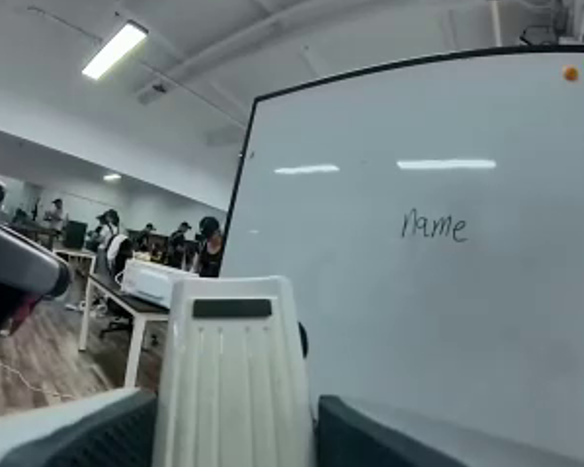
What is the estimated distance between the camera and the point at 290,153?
84.0cm

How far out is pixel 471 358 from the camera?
0.478 metres

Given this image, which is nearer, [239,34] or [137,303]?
[137,303]

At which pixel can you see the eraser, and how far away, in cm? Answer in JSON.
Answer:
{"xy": [233, 387], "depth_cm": 8.7}

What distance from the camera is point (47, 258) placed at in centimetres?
14.9

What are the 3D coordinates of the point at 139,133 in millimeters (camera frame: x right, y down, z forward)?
(-2504, -1720, 4421)

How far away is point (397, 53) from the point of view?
3105mm

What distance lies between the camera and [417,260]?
58.1 cm

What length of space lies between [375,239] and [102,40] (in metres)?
4.459

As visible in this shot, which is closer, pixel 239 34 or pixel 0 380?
pixel 0 380

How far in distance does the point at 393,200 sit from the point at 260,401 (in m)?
0.613

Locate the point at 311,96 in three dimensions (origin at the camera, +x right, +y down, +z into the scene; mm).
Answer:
(65, -404, 845)

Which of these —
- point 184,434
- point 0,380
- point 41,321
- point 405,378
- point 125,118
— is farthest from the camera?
point 125,118

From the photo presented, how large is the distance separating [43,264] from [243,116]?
16.757 feet

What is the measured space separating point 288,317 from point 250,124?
96.9 centimetres

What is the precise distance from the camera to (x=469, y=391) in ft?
1.517

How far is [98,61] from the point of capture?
2.595 metres

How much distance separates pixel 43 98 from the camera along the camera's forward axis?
121.29 inches
